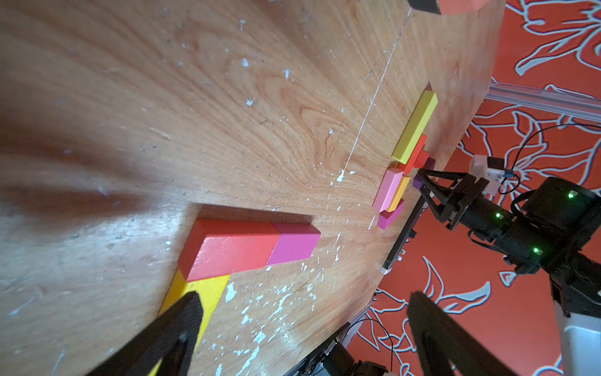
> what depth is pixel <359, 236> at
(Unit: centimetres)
34.3
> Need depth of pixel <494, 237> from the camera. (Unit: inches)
14.3
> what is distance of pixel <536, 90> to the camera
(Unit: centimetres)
54.6
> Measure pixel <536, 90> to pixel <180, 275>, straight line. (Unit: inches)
34.1
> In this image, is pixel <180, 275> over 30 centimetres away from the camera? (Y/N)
N
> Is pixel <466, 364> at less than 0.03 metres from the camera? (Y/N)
N
